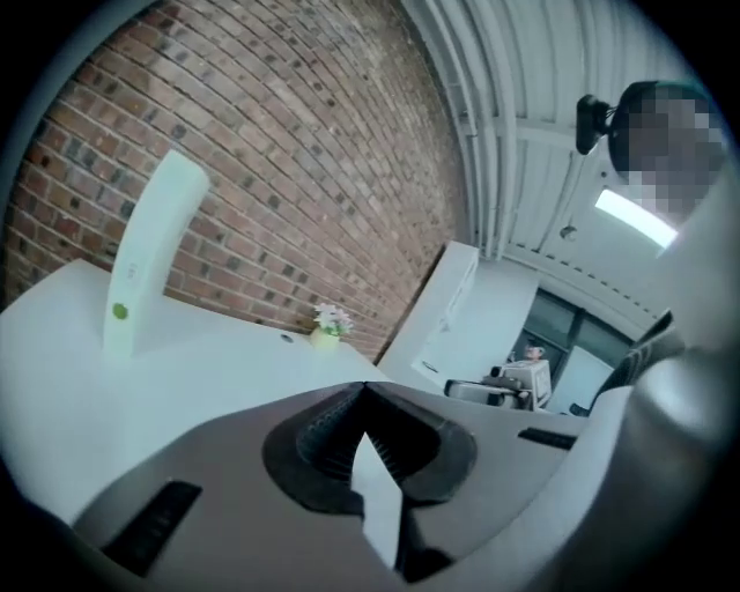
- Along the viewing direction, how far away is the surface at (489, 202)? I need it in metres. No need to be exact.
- ~1.4 m
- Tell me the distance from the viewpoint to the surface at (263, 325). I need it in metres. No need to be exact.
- ~0.6 m
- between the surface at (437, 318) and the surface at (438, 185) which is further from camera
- the surface at (437, 318)
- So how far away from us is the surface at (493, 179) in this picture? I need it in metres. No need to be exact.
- ~1.2 m
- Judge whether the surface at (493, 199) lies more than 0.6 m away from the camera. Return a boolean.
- true
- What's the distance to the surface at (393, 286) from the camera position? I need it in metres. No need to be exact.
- ~1.2 m
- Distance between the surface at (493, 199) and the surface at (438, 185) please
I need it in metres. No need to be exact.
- ~0.8 m
